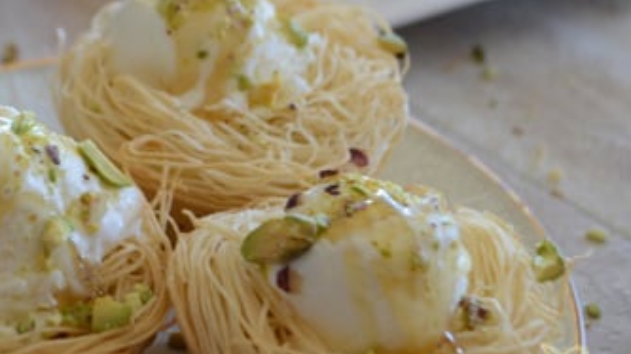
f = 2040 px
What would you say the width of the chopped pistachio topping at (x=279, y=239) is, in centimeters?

Somewhere near 0.9 centimeters.

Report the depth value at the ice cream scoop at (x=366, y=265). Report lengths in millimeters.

Roughly 384 millimeters from the viewpoint.

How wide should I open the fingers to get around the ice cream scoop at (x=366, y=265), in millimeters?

I'd say 41 millimeters.

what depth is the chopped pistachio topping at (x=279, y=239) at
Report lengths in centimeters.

39.3 centimeters or so.

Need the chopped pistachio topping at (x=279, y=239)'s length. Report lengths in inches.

Around 0.6 inches long.

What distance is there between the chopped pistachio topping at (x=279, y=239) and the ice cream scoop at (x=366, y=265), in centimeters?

Best guess: 1.9 centimeters.

